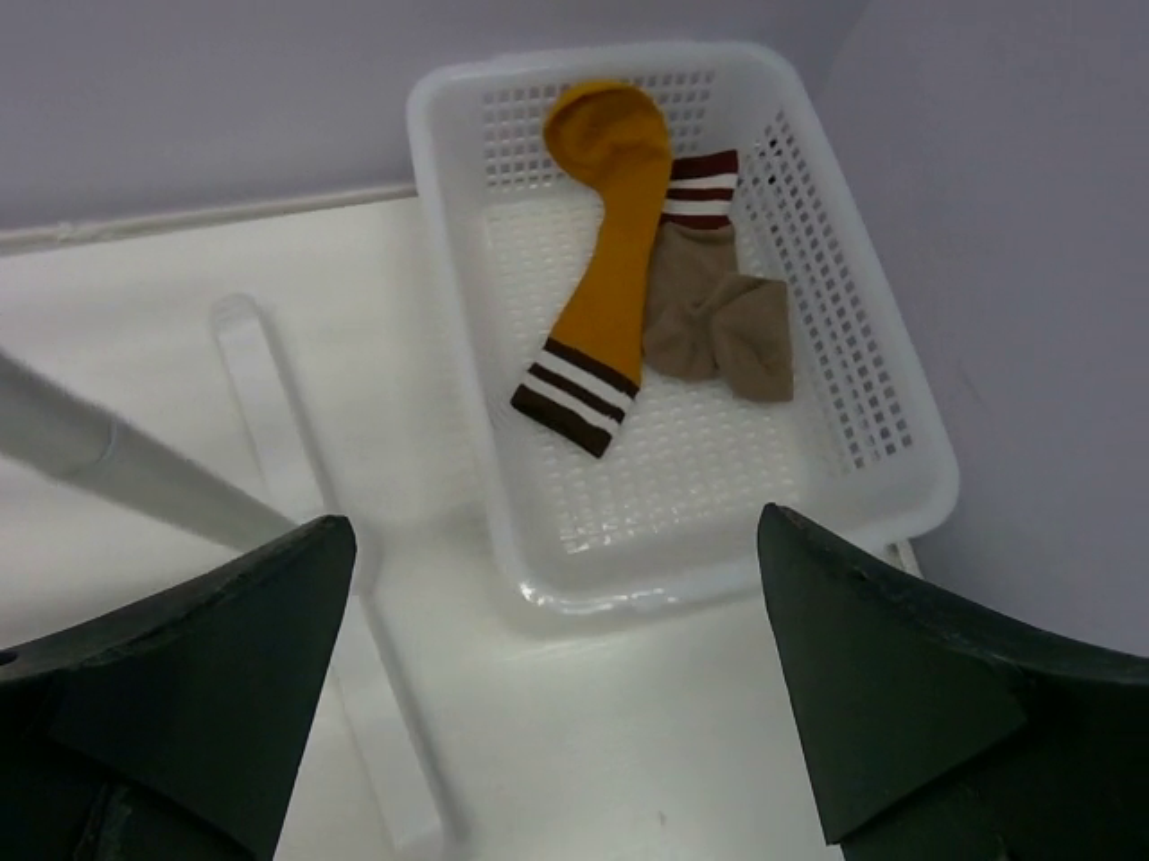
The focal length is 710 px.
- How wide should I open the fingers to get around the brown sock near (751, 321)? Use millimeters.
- Around 53 millimeters
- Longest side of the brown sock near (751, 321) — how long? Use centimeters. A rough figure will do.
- Around 9 centimeters
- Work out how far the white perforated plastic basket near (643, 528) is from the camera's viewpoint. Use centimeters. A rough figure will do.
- Around 47 centimeters
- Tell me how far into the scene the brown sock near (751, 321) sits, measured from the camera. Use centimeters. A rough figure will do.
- Around 48 centimeters
